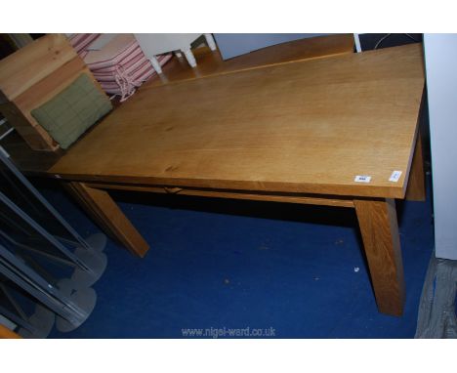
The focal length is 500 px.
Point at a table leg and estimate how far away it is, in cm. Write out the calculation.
Pixel: (383, 252)
Edge pixels: (373, 200), (394, 314)
Apparent span = √((394 − 373)² + (314 − 200)²) = 116 px
Physical span ≈ 47.5 cm
Distance = focal length × physical span ÷ apparent span = 500 × 47.5 ÷ 116 = 204.7 cm
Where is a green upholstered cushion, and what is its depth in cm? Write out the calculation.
Pixel: (72, 110)
Edge pixels: (46, 130), (100, 91)
Apparent span = √((100 − 46)² + (130 − 91)²) = 67 px
Physical span ≈ 39.5 cm
Distance = focal length × physical span ÷ apparent span = 500 × 39.5 ÷ 67 = 294.8 cm
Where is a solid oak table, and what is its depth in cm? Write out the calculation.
Pixel: (270, 146)
Edge pixels: (51, 170), (417, 144)
Apparent span = √((417 − 51)² + (170 − 144)²) = 367 px
Physical span ≈ 158.8 cm
Distance = focal length × physical span ÷ apparent span = 500 × 158.8 ÷ 367 = 216.3 cm
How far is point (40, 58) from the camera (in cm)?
286.3
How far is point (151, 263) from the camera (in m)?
3.061
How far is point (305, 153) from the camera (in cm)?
195.5
